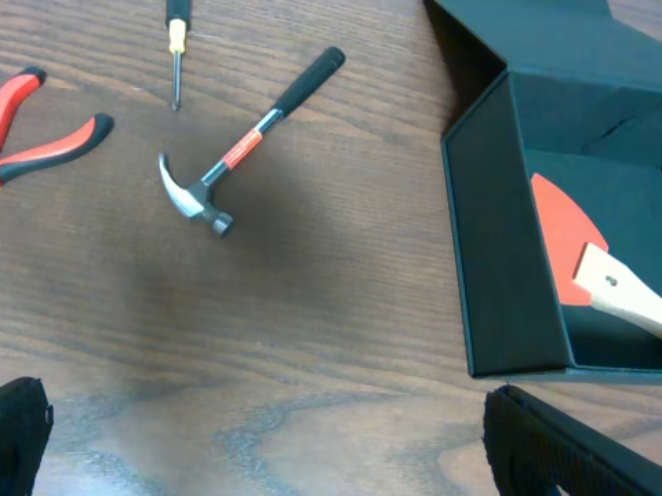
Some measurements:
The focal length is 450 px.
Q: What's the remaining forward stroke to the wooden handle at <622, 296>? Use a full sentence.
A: The approach-axis offset between the TCP and the wooden handle at <622, 296> is 18.8 cm.
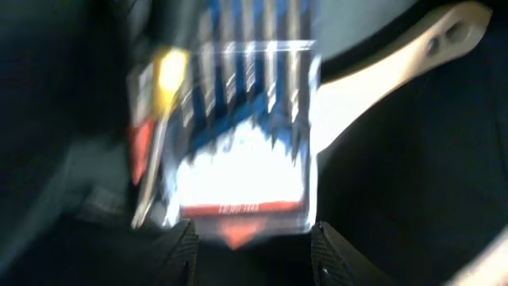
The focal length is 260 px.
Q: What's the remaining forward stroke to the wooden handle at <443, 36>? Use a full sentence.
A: The approach-axis offset between the TCP and the wooden handle at <443, 36> is 6.7 cm.
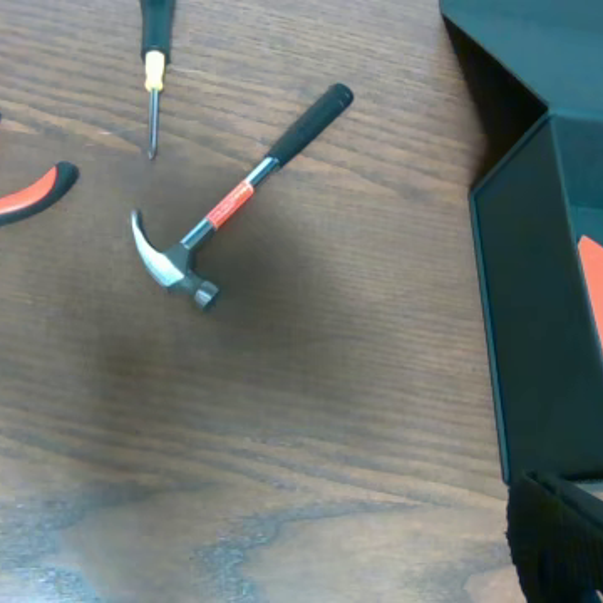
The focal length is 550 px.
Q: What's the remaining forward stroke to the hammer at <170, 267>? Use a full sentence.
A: The approach-axis offset between the TCP and the hammer at <170, 267> is 19.6 cm.
